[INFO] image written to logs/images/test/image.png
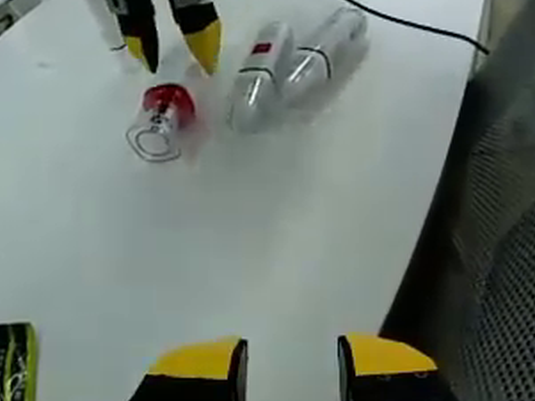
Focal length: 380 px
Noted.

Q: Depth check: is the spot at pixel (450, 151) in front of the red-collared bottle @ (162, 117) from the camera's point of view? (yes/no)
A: yes
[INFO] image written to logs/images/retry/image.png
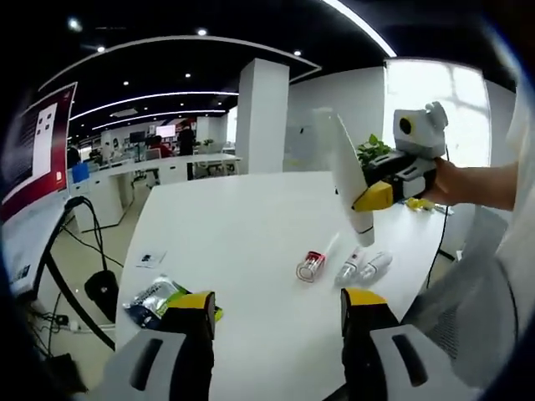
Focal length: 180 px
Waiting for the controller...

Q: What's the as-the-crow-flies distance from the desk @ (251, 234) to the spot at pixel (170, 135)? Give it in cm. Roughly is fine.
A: 499 cm
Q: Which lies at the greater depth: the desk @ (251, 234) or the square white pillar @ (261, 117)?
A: the square white pillar
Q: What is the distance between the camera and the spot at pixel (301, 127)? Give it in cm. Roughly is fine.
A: 336 cm
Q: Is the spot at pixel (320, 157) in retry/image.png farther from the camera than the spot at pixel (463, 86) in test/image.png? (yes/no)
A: yes
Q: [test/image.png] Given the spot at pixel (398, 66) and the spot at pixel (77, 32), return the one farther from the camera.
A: the spot at pixel (77, 32)
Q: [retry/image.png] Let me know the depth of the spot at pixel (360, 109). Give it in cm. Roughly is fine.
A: 228 cm
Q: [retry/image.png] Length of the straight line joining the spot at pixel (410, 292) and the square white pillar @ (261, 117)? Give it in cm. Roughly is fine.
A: 294 cm
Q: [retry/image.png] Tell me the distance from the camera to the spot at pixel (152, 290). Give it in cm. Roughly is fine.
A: 24 cm
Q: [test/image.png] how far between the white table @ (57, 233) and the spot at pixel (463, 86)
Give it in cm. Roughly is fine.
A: 33 cm
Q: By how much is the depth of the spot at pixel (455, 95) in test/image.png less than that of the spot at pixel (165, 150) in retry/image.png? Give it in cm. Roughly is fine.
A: 320 cm
